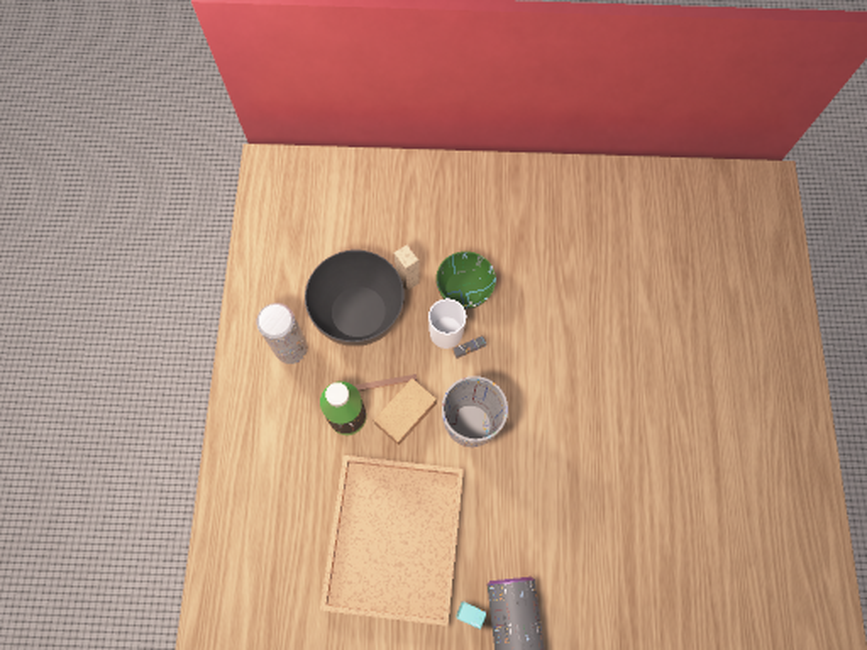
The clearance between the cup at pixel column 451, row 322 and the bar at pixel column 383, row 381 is 5.7 centimetres.
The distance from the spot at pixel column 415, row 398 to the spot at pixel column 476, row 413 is 9.7 centimetres.
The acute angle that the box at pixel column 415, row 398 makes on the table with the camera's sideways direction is 49 degrees.
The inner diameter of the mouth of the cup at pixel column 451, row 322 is 5.3 centimetres.
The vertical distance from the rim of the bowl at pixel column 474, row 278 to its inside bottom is 3.9 centimetres.
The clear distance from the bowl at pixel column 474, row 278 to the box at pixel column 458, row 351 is 4.5 centimetres.
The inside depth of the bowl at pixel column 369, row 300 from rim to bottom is 7.2 centimetres.
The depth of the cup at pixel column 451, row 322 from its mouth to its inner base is 7.2 centimetres.
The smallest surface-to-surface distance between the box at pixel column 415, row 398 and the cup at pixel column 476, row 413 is 2.3 centimetres.
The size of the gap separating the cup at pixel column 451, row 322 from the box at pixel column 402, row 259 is 6.6 centimetres.
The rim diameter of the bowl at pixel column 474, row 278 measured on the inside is 8.9 centimetres.
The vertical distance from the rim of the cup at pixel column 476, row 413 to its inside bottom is 11.2 centimetres.
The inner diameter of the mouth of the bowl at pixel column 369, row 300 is 14.5 centimetres.
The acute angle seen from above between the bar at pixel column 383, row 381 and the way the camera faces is 78 degrees.
